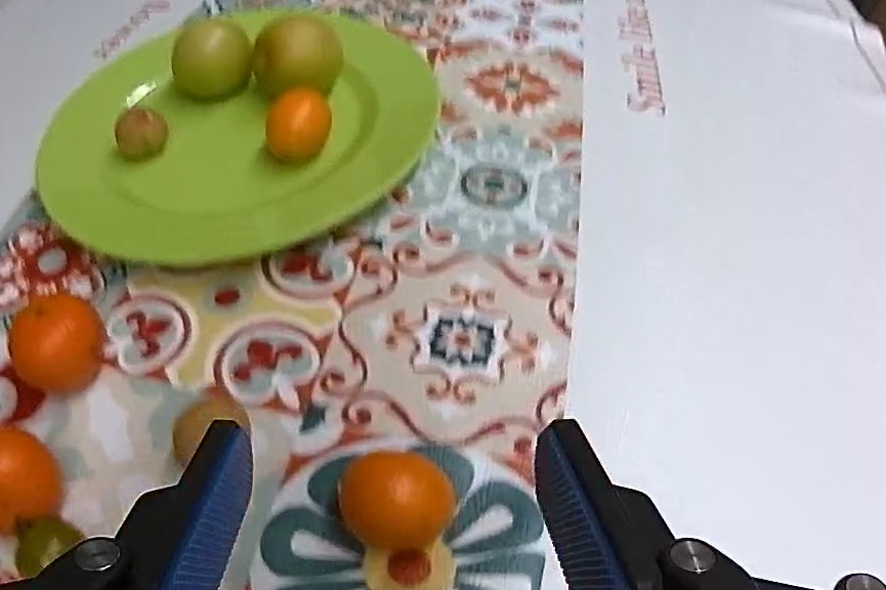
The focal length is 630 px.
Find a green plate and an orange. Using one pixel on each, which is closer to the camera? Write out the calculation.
Green plate: pixel (210, 202), depth ≈ 28.8 cm
Orange: pixel (397, 503), depth ≈ 17.4 cm
Comparison: 17.4 < 28.8
Closer: orange
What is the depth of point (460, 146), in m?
0.317
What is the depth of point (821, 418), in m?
0.207
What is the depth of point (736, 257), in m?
0.264
